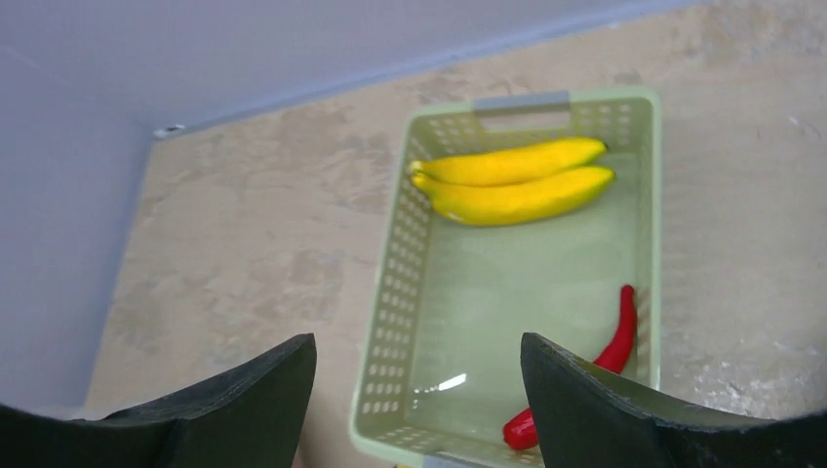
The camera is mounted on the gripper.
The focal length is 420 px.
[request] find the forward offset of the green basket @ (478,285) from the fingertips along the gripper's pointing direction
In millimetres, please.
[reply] 184mm.
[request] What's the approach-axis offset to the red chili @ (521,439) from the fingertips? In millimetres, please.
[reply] 51mm.
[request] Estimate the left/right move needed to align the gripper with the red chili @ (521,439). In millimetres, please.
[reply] Right: 80mm.
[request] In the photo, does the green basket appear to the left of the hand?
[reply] No.
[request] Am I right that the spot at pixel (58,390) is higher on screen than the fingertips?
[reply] No.
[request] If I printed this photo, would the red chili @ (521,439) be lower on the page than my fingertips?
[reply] Yes.
